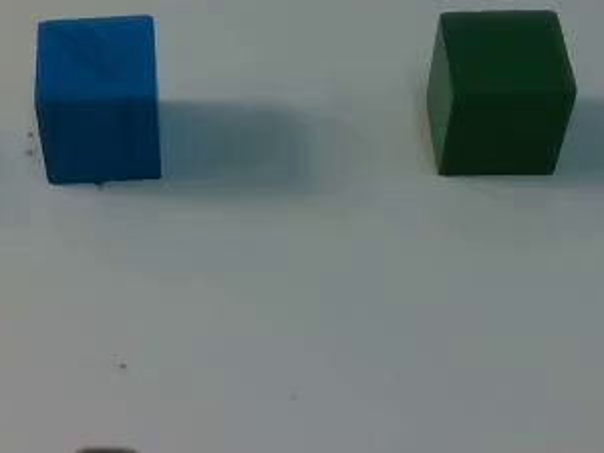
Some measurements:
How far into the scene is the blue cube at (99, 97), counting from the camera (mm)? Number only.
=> 486
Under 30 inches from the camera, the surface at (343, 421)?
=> yes
